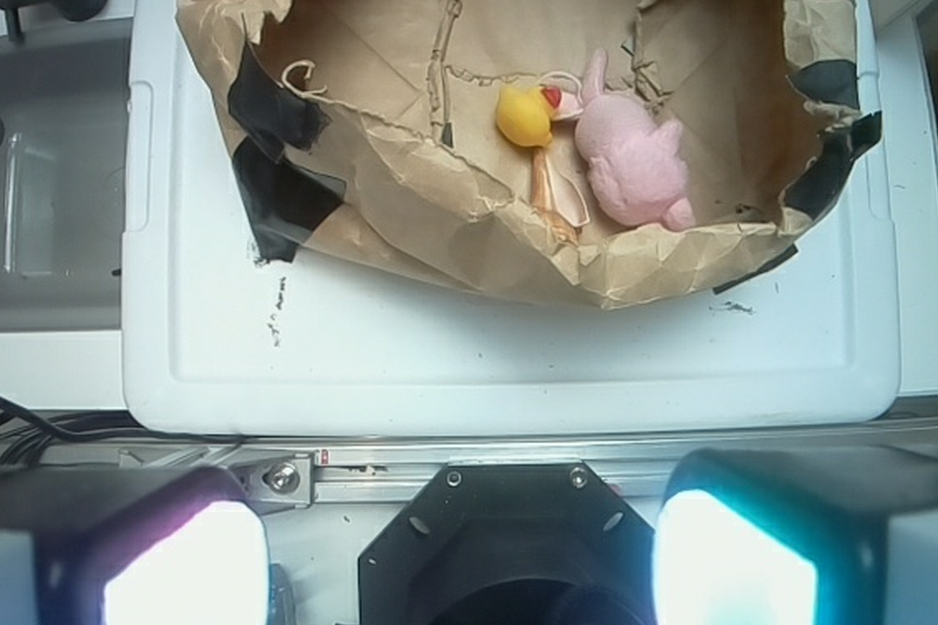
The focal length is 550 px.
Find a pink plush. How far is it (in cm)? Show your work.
Pixel: (637, 158)
Opposite edges: (578, 150), (681, 135)
Span in pixels = √((681 - 578)² + (150 - 135)²) = 104 px
Real span ≈ 4.7 cm
Depth = focal length × real span / span in pixels = 550 × 4.7 / 104 = 24.9 cm
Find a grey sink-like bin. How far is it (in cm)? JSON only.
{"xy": [20, 201], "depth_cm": 30.2}
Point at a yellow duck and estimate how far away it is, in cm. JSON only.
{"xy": [526, 116], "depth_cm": 25.8}
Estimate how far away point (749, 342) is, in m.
0.27
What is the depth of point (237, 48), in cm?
17.9
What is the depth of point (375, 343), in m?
0.28
